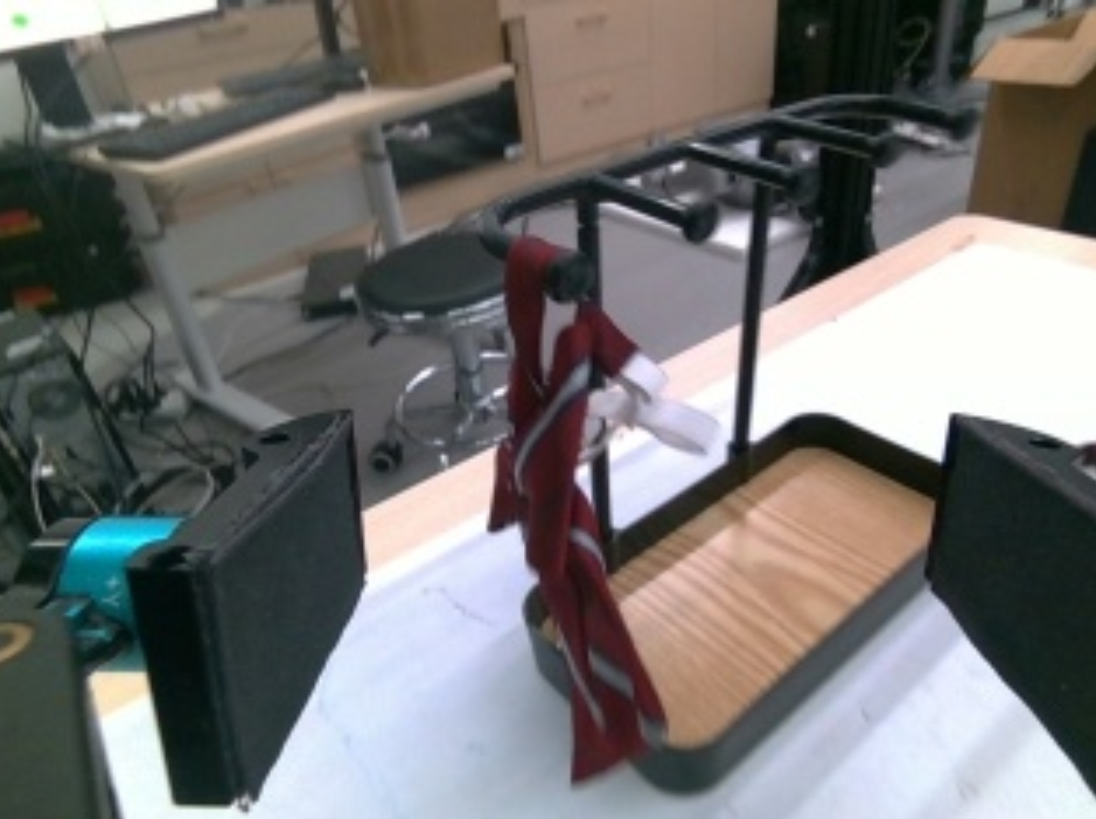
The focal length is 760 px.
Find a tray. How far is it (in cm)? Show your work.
Location: (768, 565)
Edge pixels: (676, 498), (836, 669)
Apparent size = sqrt((836 - 676)^2 + (669 - 498)^2) = 234 px
Physical size: about 10.2 cm
Depth = focal length * physical size / apparent size = 760 * 10.2 / 234 = 33.1 cm
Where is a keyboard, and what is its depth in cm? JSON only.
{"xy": [155, 141], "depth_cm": 120.3}
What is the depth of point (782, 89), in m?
3.524
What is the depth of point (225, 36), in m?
2.109
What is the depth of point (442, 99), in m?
1.473
